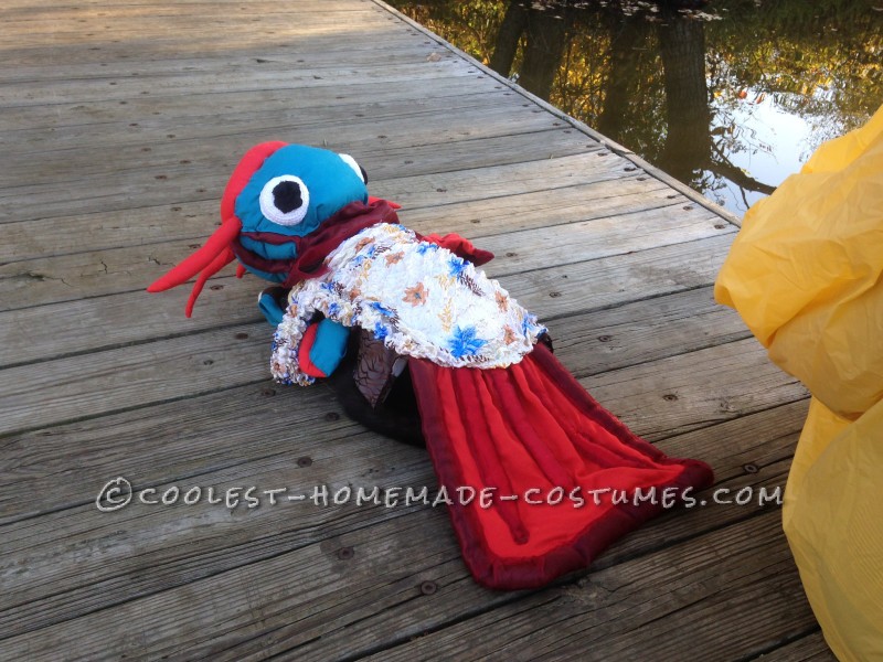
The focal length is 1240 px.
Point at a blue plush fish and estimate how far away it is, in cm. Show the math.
Location: (439, 363)
Edges: (236, 173), (620, 535)
Size in pixels = √((620 − 236)² + (535 − 173)²) = 528 px
Actual size ≈ 86.4 cm
Distance from the camera = focal length × actual size ÷ size in pixels = 1240 × 86.4 ÷ 528 = 202.9 cm
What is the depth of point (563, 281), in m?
2.530
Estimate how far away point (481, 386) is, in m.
2.005
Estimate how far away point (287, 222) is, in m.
2.126
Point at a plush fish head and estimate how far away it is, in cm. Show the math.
Location: (270, 211)
Edges: (149, 290), (348, 156)
Size in pixels = √((348 − 149)² + (290 − 156)²) = 240 px
Actual size ≈ 41.4 cm
Distance from the camera = focal length × actual size ÷ size in pixels = 1240 × 41.4 ÷ 240 = 213.9 cm
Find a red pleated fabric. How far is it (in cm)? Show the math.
Location: (540, 466)
Edges: (418, 404), (644, 521)
Size in pixels = √((644 − 418)² + (521 − 404)²) = 254 px
Actual size ≈ 39.3 cm
Distance from the camera = focal length × actual size ÷ size in pixels = 1240 × 39.3 ÷ 254 = 191.9 cm
